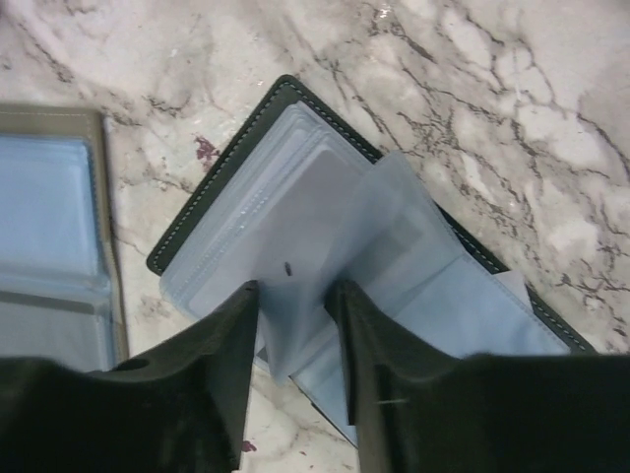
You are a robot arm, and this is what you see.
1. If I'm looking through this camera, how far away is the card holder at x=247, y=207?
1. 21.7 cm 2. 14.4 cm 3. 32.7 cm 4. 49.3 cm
2. 14.4 cm
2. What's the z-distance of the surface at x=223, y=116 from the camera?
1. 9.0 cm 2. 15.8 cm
2. 15.8 cm
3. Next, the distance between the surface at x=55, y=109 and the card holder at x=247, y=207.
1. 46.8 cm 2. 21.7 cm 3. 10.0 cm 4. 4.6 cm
3. 10.0 cm
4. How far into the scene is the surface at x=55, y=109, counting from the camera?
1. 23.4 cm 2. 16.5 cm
2. 16.5 cm
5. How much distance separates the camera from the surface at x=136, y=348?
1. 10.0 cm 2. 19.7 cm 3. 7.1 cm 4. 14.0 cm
2. 19.7 cm
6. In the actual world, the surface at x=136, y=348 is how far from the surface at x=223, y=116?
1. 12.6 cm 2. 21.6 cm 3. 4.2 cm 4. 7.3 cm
1. 12.6 cm
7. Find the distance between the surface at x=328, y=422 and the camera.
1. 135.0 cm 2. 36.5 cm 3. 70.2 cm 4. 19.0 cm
4. 19.0 cm
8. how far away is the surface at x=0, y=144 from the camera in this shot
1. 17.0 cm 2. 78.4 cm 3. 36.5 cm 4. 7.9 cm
1. 17.0 cm
